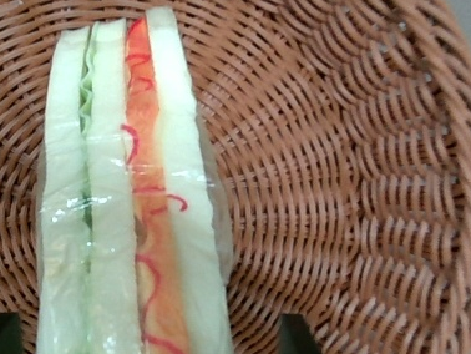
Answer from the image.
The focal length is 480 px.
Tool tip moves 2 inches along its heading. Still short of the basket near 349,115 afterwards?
yes
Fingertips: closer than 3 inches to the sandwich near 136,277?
yes
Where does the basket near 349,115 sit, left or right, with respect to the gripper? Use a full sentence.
To grasp the basket near 349,115, the jaws have to slide right.
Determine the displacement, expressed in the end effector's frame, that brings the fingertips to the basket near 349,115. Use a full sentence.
Measured from the fingertips in the gripper frame, the basket near 349,115 lies 3.3 inches right, 2.7 inches up and 2.5 inches forward.
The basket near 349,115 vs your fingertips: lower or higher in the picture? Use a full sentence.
The basket near 349,115 is higher in the picture.
